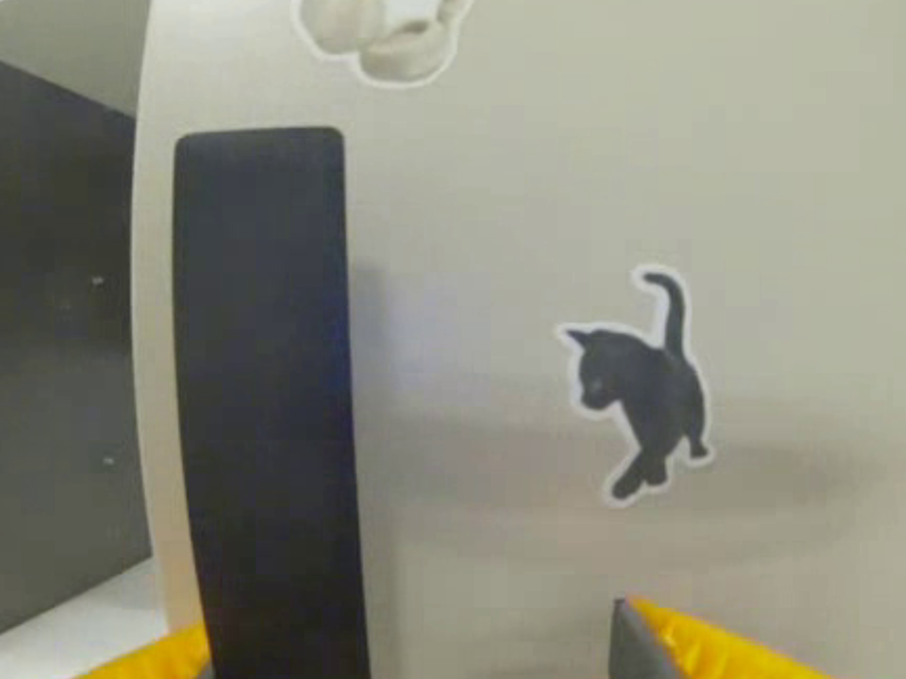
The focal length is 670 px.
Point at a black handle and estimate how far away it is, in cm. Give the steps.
Location: (261, 189)
Edges: (183, 460), (353, 450)
Size in the image = √((353 − 183)² + (460 − 450)²) = 170 px
True size ≈ 3.0 cm
Depth = focal length × true size / size in the image = 670 × 3.0 / 170 = 11.8 cm
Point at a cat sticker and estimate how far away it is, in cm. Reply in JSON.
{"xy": [634, 371], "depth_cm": 15.0}
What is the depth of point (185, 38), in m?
0.151
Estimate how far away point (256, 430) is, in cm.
11.2
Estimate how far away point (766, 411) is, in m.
0.150
